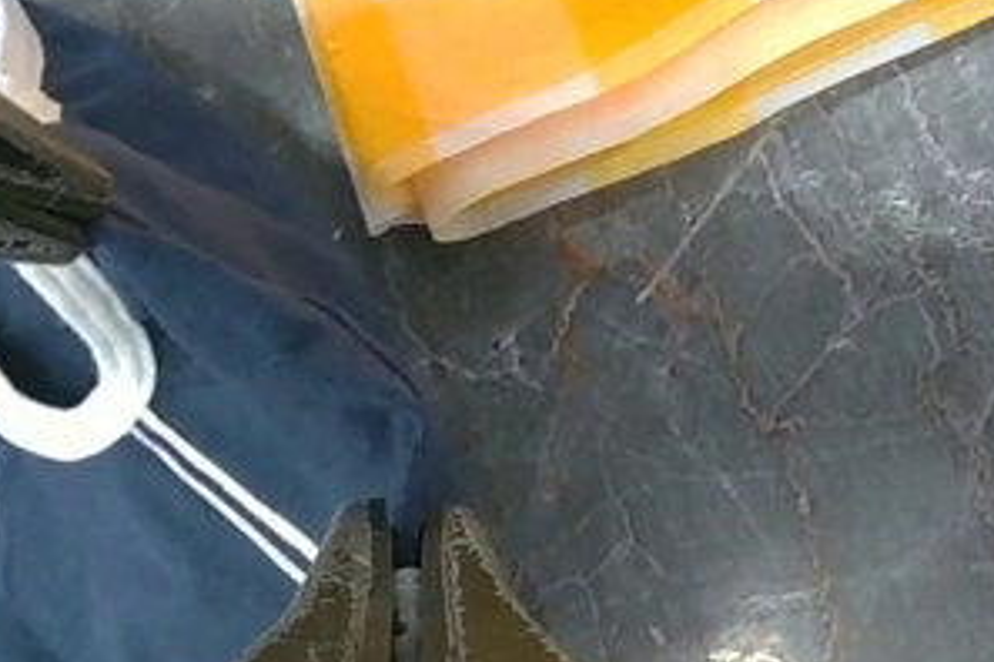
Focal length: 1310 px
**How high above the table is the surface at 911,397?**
About 0.0 inches.

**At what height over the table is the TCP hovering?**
About 2.5 inches.

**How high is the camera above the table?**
About 7.6 inches.

